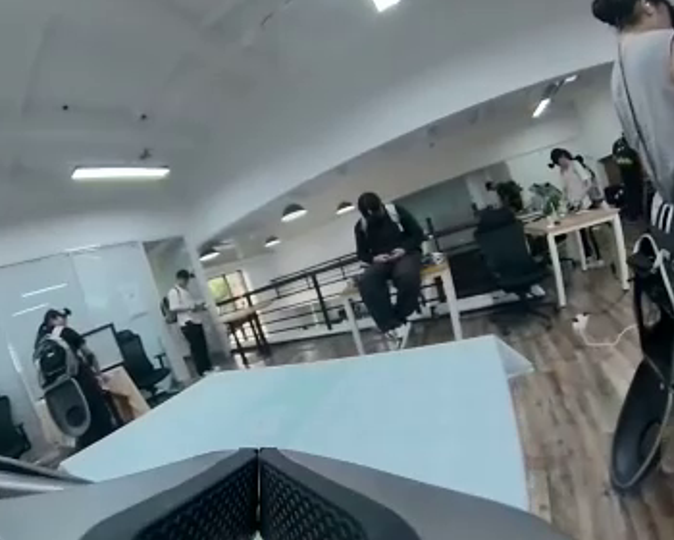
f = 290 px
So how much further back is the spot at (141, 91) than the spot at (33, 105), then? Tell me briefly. The spot at (141, 91) is farther from the camera than the spot at (33, 105) by 83 centimeters.
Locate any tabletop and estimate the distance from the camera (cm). (366, 407), 64 centimeters
